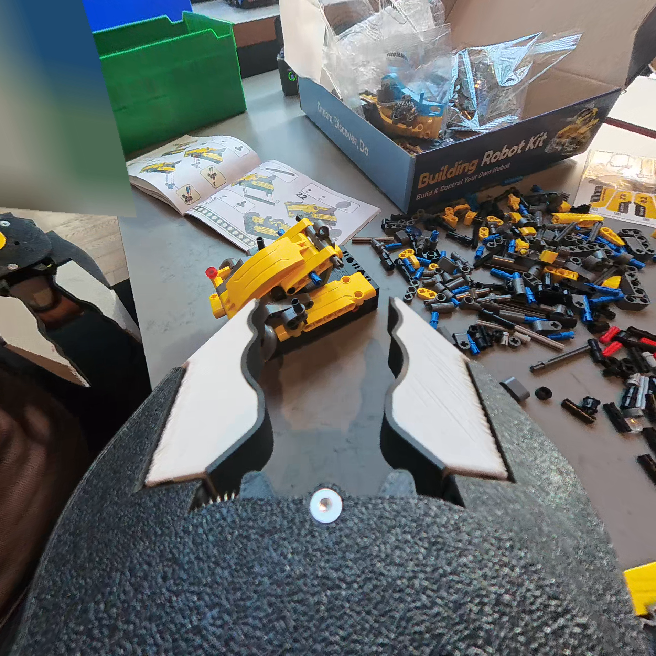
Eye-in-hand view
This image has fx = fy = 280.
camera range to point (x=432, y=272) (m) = 0.227
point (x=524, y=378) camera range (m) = 0.177
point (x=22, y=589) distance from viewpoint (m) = 0.206
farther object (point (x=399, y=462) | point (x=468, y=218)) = point (x=468, y=218)
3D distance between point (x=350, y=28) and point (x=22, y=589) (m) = 0.579
